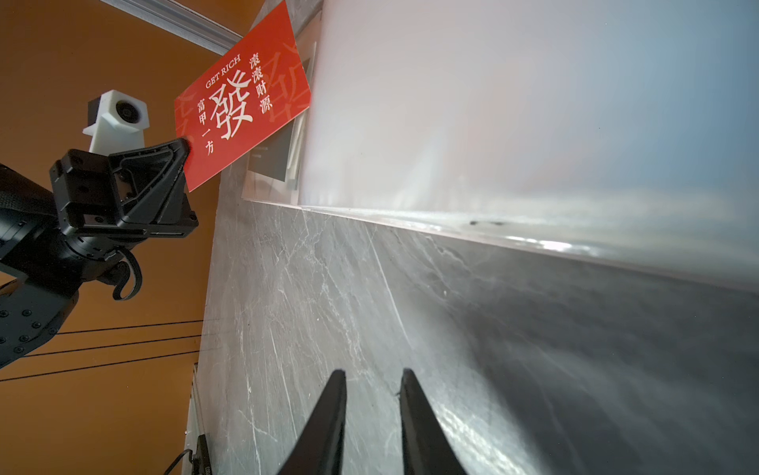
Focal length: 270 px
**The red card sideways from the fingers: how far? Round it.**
0.10 meters left.

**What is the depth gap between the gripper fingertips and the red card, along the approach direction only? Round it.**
Roughly 0.18 meters.

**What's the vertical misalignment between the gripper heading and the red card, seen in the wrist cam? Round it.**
0.09 meters up relative to the gripper axis.

